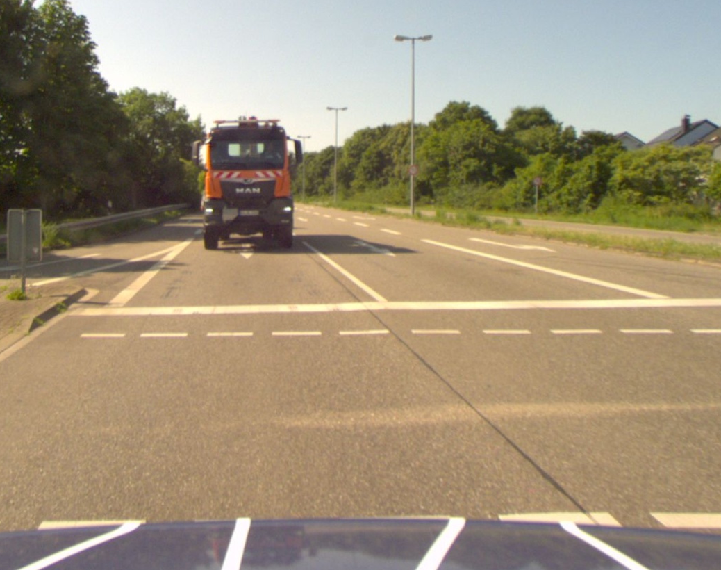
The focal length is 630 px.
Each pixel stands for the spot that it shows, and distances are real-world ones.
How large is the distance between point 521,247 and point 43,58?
23.1 metres

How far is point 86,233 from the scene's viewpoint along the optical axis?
20.8 metres

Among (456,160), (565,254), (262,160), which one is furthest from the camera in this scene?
(456,160)

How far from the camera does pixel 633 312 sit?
9087 mm

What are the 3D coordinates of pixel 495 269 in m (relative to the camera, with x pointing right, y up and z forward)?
(2.54, 0.38, 13.46)

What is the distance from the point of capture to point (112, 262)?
49.1ft

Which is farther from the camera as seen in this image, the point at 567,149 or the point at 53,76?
the point at 567,149

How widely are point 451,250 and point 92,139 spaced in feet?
71.2

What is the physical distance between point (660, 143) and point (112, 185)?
3518cm

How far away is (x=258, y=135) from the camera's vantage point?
16406mm

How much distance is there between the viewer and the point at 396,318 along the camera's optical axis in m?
8.35

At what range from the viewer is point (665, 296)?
10445 mm

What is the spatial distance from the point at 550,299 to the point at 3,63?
1042 inches

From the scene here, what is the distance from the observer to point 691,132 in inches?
3425

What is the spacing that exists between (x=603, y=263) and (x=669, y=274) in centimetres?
181

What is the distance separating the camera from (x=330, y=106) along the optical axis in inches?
2525

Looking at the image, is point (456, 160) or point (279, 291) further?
point (456, 160)

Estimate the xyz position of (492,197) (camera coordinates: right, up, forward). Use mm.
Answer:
(10953, 7903, 58224)

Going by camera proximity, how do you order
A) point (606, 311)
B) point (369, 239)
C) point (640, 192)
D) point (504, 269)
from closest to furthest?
point (606, 311) → point (504, 269) → point (369, 239) → point (640, 192)

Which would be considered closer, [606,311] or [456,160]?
[606,311]

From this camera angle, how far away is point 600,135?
75.8 metres

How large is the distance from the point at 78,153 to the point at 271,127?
1550 cm

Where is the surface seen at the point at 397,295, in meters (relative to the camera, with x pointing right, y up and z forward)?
(0.47, -0.13, 10.17)
